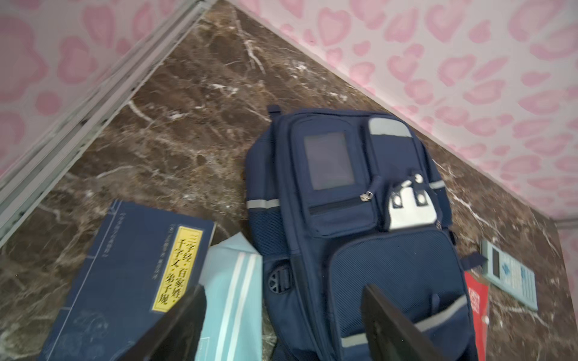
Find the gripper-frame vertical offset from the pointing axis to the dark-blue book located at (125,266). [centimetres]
10.6 centimetres down.
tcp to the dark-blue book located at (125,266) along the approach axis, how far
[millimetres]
Roughly 108 millimetres.
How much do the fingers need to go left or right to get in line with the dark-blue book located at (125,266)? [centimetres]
18.6 centimetres left.
